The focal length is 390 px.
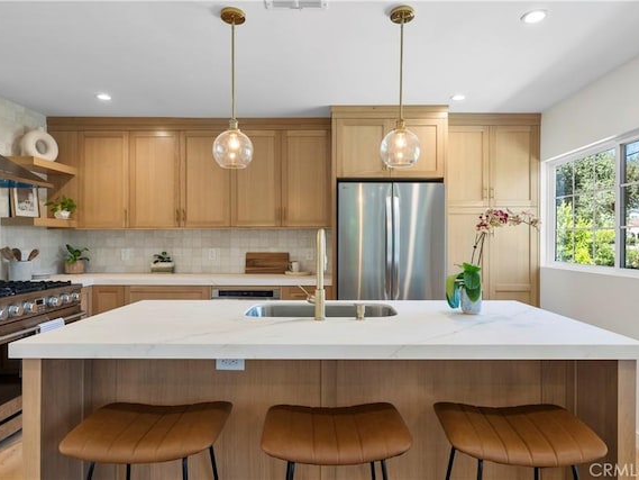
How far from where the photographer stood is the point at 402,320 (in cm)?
165

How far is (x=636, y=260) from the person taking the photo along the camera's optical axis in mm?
2537

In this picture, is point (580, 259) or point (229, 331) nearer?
point (229, 331)

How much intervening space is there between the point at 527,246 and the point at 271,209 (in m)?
2.39

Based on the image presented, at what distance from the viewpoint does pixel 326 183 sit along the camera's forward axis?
3.73 m

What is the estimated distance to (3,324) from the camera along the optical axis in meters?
2.41

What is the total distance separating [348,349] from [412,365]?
1.47ft

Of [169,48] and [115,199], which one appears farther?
[115,199]

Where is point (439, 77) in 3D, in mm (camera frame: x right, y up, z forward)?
(849, 1149, 2761)

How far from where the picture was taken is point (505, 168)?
3.56m

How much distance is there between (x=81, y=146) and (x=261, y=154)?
170 cm

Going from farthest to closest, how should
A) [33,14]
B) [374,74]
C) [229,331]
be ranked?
[374,74], [33,14], [229,331]

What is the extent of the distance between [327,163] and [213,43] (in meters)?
1.63

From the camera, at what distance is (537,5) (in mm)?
1903

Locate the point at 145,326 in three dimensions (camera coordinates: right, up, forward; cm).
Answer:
(-67, -33, 153)

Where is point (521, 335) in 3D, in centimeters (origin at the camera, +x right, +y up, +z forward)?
(72, -34, 138)

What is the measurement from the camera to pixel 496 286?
11.6 ft

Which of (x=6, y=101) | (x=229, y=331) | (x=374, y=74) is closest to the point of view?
(x=229, y=331)

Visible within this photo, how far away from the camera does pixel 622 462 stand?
1.31 meters

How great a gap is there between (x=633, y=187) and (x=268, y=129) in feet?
9.52

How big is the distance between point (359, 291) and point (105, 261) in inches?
105

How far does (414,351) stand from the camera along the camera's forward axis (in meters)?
1.28

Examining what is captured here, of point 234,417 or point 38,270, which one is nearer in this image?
point 234,417
